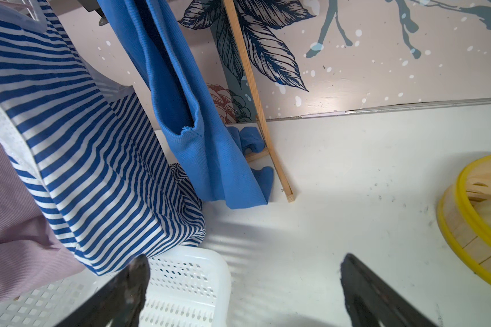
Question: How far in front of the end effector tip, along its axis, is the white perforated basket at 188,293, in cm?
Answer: Still 10.9 cm.

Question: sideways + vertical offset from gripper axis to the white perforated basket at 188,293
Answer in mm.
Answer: Move 85 mm to the left and 219 mm down.

